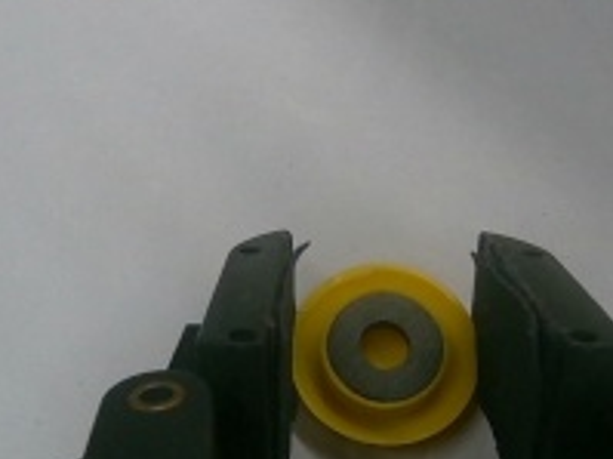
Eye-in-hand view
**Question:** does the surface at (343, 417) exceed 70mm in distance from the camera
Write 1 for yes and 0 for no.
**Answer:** 1

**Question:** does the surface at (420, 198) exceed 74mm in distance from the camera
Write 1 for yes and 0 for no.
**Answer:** 1

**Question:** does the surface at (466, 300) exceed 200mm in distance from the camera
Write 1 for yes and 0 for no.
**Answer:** 0

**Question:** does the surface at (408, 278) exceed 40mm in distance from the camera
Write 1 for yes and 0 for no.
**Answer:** 1

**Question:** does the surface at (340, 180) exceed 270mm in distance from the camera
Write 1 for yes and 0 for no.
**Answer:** 0

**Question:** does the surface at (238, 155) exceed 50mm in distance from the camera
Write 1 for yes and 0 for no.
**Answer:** 1

